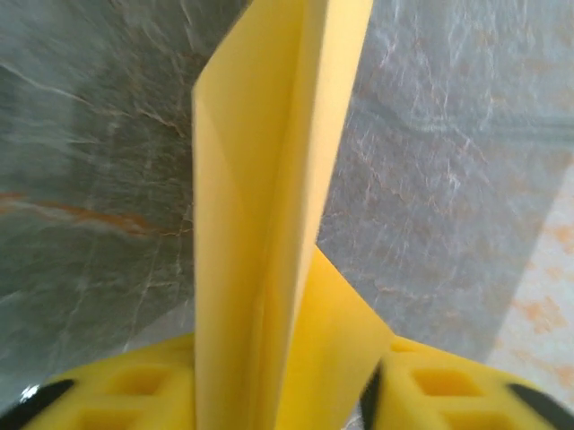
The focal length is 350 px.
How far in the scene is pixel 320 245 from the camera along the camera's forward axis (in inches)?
6.61

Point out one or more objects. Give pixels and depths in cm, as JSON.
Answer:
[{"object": "paper", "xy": [259, 179], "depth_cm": 8.6}]

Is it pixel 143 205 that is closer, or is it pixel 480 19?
pixel 143 205

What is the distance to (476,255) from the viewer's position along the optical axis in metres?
0.338

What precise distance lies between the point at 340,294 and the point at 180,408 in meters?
0.050

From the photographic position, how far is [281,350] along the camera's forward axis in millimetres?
81

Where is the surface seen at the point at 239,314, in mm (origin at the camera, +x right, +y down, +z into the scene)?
(-12, 24, 83)

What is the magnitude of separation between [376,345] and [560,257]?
63.7 cm

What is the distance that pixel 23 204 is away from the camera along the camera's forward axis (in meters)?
0.085

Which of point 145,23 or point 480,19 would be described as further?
point 480,19

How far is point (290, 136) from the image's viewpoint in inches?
3.53

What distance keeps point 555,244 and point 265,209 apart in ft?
2.162

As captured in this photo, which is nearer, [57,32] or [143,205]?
[57,32]

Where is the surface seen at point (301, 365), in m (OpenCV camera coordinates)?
(0.003, 0.035, 0.080)

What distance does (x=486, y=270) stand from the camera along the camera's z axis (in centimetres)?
37.4

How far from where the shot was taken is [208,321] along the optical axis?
0.075 m

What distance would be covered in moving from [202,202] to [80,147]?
42 millimetres

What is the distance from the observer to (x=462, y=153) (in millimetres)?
256
